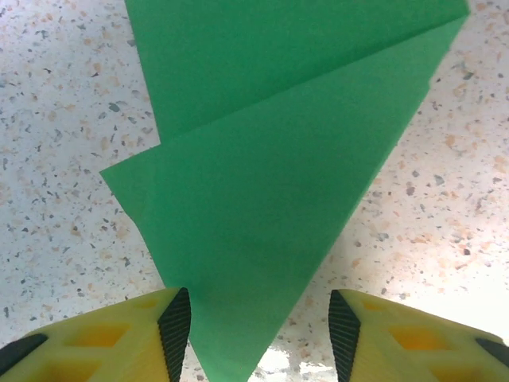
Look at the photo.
**Question:** if the hand moves 2 cm straight ahead, does it still fall short of the green paper near (241,203)
**Answer:** Yes.

**Question:** Exercise: find the lateral displacement from the fingertips to the green paper near (241,203). (Unit: cm) Tell me briefly.
**Answer:** Close to 0.7 cm left.

